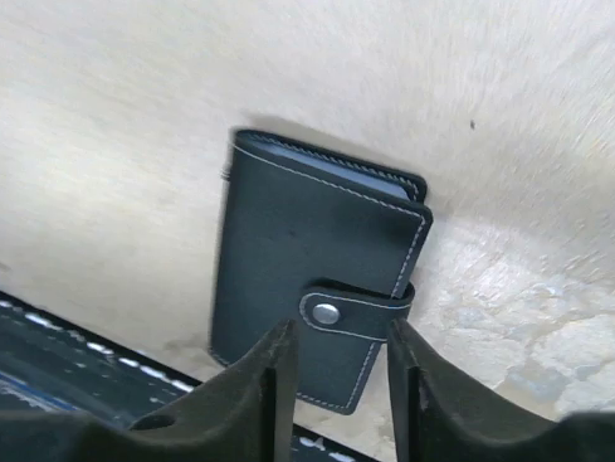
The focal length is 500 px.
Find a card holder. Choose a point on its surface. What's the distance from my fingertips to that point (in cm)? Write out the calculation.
Where the fingertips would meet: at (342, 328), depth ≈ 15.0 cm
Card holder: at (326, 228), depth ≈ 18.0 cm
Ahead = object depth - fingertip depth = 18.0 - 15.0 = 3.0 cm
Right of the fingertips ≈ -0.6 cm
Down from the fingertips ≈ -3.3 cm
Total distance = √(ahead² + right² + down²) = √(3.0² + (-0.6)² + (-3.3)²) = 4.5 cm
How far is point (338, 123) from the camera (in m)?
0.18
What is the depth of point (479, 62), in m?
0.16
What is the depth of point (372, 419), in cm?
24.7
